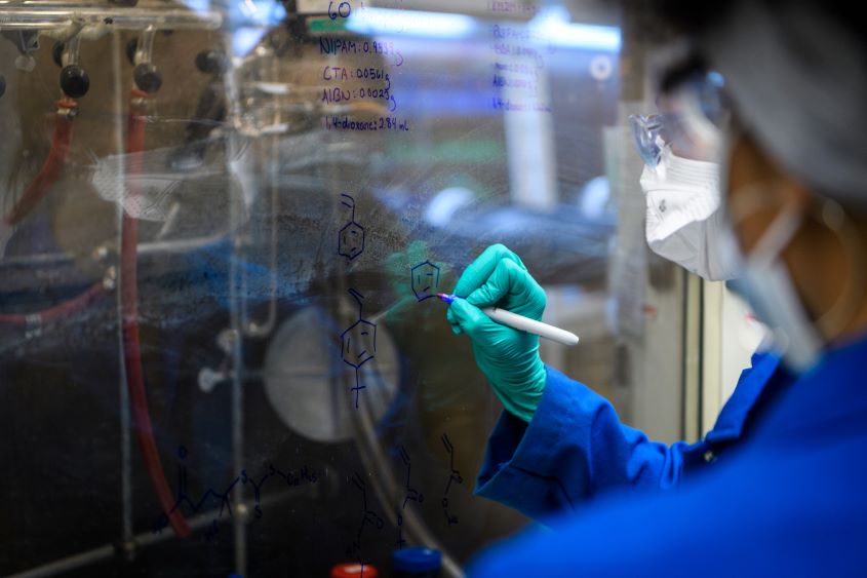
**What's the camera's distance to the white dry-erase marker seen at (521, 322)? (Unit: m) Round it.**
1.2

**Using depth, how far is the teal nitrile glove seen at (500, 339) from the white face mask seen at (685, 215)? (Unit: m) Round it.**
0.2

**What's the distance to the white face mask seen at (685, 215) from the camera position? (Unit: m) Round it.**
1.3

